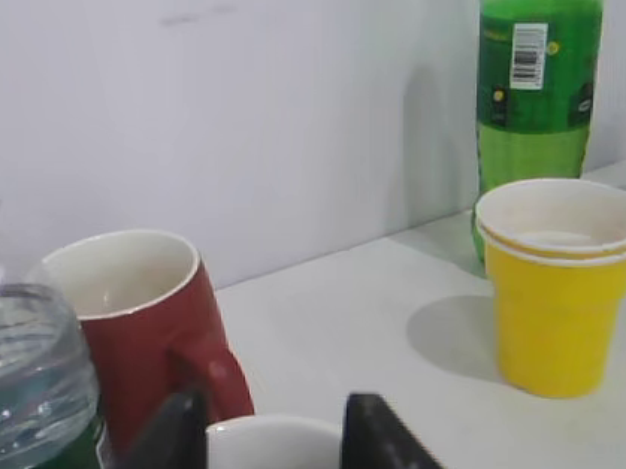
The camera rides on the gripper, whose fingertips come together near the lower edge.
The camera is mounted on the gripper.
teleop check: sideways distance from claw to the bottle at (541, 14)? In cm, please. right: 13.4 centimetres
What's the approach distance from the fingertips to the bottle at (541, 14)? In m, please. 0.277 metres
